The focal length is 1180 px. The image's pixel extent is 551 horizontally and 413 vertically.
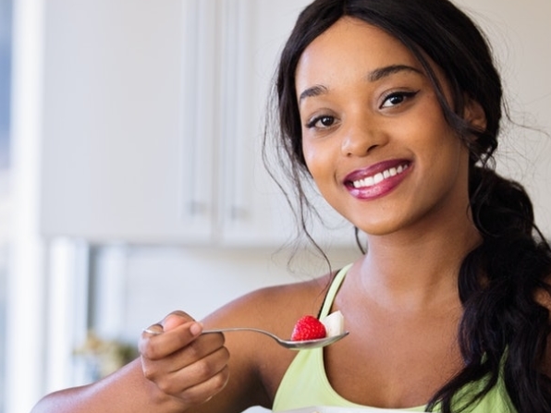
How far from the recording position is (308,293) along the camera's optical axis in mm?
1521

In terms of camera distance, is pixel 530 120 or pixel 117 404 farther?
pixel 530 120

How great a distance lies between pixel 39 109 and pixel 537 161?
1158mm

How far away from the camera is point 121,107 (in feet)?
8.50

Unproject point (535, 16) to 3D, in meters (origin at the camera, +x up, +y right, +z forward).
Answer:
(0.35, 0.48, 2.18)

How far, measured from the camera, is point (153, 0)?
8.45 feet

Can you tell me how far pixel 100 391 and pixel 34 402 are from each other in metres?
1.69

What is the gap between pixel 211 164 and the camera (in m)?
2.50

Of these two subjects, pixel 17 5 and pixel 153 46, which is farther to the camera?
pixel 17 5

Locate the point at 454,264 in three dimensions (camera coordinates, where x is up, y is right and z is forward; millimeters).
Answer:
(-68, 207, 1380)

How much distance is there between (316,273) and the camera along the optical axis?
265 cm

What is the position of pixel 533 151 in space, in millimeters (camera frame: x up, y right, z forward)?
(100, 465, 2154)

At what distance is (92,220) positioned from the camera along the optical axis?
2629 millimetres

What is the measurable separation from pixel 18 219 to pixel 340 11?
1948 mm

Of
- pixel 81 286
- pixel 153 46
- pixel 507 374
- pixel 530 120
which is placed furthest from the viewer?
pixel 81 286

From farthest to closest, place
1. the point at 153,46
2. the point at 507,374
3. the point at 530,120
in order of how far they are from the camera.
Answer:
the point at 153,46 > the point at 530,120 > the point at 507,374

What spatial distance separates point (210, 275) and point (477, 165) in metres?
1.52

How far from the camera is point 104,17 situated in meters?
2.63

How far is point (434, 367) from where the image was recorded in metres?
1.34

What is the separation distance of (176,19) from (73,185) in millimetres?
443

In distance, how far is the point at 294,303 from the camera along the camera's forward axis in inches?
59.7

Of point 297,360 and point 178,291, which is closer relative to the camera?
point 297,360

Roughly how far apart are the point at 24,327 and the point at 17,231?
26 centimetres
